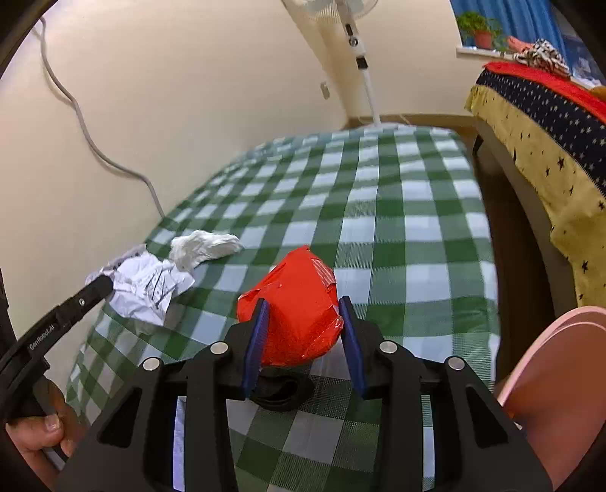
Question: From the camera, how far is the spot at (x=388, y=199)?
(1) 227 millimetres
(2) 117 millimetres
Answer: 1

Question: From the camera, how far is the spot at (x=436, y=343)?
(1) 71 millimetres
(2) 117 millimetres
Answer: 2

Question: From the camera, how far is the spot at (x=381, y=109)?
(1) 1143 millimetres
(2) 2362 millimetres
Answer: 1

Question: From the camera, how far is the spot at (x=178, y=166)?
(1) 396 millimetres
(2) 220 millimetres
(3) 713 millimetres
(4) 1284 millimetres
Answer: 1

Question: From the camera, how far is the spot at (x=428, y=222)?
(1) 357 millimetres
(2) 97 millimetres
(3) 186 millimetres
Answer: 3

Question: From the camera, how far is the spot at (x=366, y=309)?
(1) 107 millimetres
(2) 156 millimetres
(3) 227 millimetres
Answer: 2

